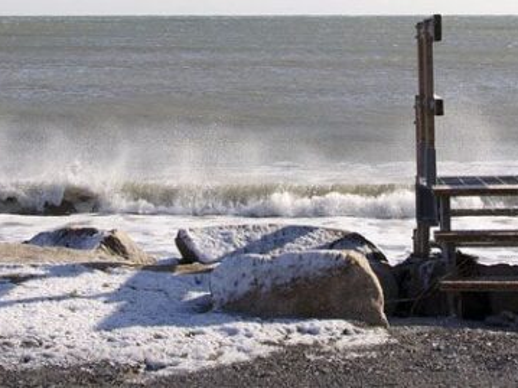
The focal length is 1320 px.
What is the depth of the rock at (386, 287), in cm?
916.4
